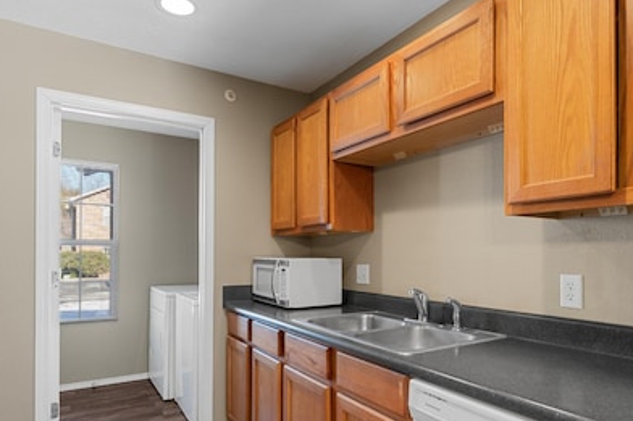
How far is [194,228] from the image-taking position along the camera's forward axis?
4.53 m

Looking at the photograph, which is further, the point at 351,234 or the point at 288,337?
the point at 351,234

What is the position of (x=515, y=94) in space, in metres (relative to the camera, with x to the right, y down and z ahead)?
(0.65, -0.37, 1.41)

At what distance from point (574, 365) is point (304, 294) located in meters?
1.59

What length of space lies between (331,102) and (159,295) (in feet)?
7.99

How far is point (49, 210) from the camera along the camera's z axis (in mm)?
2497

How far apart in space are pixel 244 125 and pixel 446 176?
1.57 metres

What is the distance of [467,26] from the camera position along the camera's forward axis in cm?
162

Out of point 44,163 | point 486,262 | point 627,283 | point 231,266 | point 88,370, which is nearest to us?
point 627,283

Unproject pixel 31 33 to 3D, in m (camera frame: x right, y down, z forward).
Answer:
(-1.55, -0.95, 2.55)

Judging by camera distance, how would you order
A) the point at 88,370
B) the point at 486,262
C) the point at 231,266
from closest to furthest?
the point at 486,262 < the point at 231,266 < the point at 88,370

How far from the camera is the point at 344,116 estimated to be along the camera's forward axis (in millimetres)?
2335

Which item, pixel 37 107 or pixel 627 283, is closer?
pixel 627 283

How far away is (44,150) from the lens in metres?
2.51

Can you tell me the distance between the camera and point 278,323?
2.13 m

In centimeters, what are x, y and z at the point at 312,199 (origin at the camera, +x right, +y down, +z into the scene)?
(-2, -6, 262)

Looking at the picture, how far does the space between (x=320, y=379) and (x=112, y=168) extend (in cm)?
331

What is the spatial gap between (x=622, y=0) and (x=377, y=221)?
1.61 metres

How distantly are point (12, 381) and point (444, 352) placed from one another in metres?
2.29

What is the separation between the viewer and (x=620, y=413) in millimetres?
859

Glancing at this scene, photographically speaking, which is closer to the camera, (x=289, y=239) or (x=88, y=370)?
(x=289, y=239)

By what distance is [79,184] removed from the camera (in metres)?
4.19

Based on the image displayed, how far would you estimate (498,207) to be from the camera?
5.98ft
